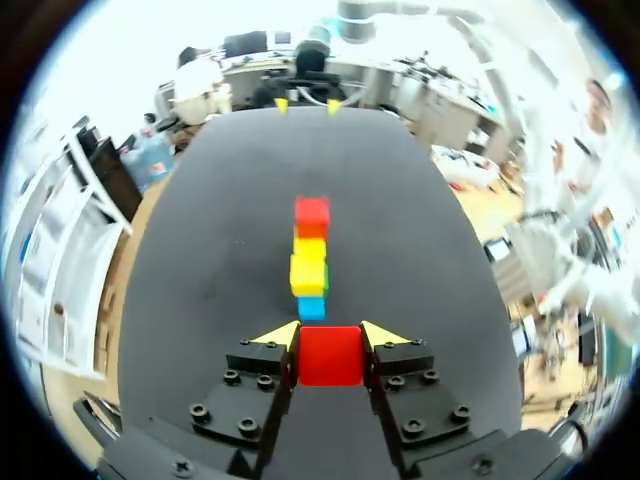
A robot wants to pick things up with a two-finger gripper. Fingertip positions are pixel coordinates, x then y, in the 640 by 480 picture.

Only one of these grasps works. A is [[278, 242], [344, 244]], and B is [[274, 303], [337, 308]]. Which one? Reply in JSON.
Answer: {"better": "A", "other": "slips"}

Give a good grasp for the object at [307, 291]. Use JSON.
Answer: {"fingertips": [[286, 241], [335, 245]]}

